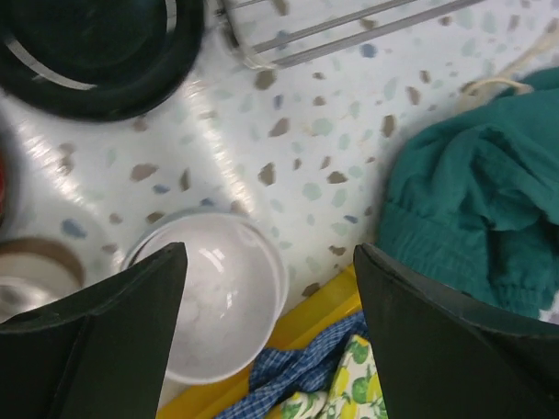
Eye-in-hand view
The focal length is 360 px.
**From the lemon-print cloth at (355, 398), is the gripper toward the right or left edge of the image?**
left

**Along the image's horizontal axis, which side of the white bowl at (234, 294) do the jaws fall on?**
right

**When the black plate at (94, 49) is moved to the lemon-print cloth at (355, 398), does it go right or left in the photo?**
right

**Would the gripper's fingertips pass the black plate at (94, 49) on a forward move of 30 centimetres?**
yes

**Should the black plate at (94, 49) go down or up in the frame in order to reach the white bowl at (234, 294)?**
down

